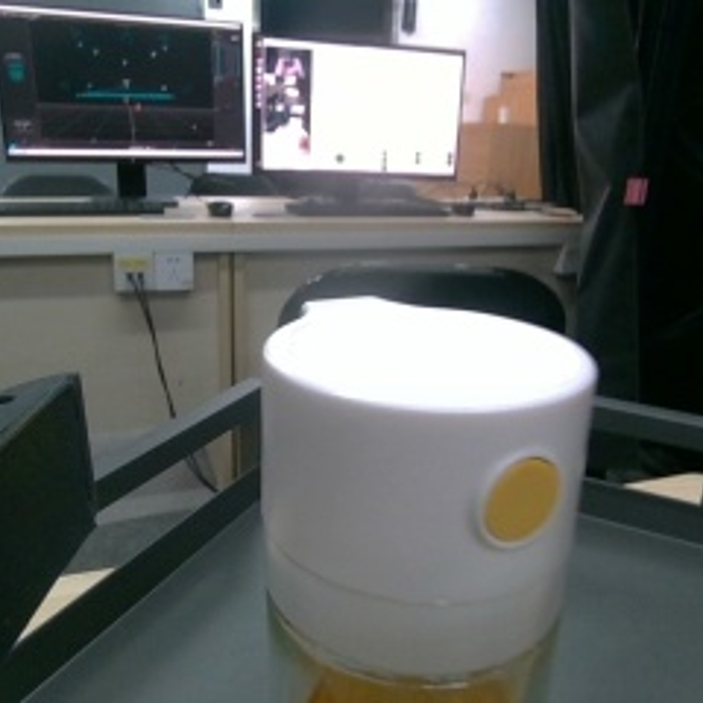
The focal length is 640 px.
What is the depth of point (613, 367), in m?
1.499
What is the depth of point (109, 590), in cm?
25.3
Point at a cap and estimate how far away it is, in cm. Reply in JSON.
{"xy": [429, 484], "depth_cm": 10.5}
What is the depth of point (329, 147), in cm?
176.2
